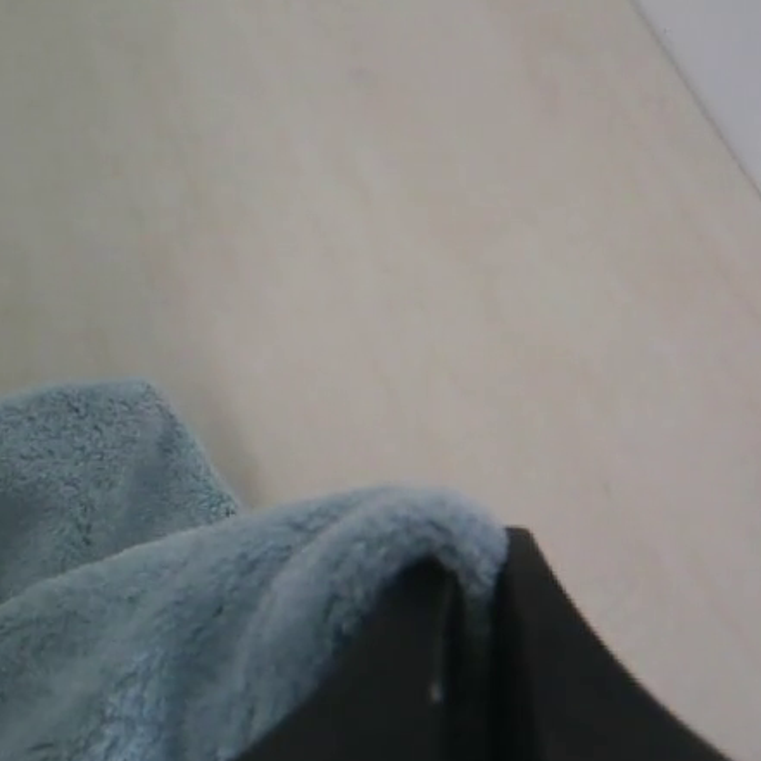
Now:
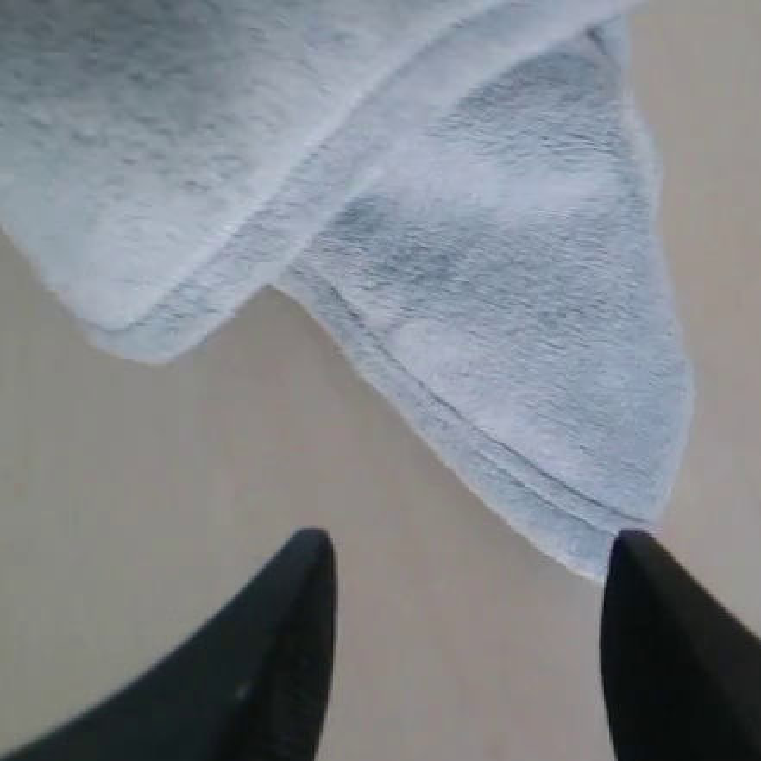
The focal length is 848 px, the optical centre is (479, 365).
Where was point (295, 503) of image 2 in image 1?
out of view
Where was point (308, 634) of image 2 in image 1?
on the gripper
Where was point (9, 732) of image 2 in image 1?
out of view
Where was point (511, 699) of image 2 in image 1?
out of view
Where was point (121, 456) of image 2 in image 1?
out of view
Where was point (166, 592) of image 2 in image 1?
out of view
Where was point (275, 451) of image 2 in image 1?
out of view
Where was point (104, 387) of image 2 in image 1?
out of view
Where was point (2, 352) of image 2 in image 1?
out of view
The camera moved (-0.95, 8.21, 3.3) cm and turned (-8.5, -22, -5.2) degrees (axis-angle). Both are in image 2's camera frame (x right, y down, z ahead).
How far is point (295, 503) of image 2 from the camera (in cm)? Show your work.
Match in image 1: out of view, so can't triangulate
Depth: about 29.4 cm
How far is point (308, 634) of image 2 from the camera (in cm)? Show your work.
Match in image 1: it moves with the camera, so can't triangulate
Depth: about 9.5 cm
